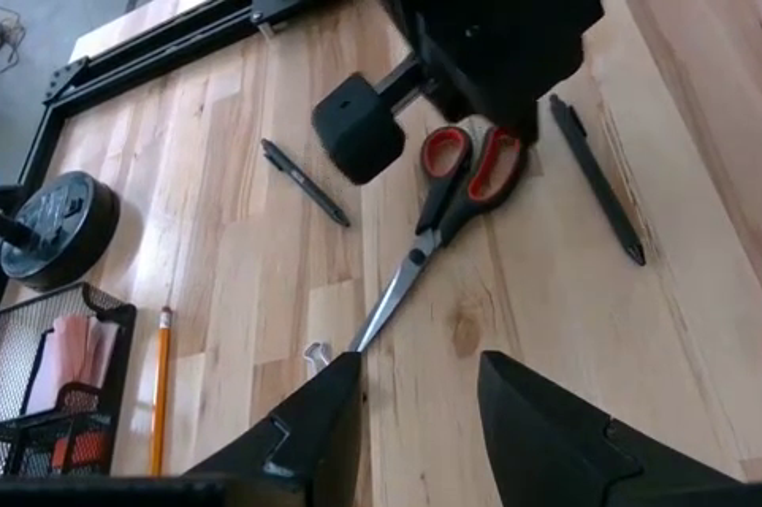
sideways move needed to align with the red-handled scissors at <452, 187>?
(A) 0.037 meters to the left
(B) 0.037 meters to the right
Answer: B
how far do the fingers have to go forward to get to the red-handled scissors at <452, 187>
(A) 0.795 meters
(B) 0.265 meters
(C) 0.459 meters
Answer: B
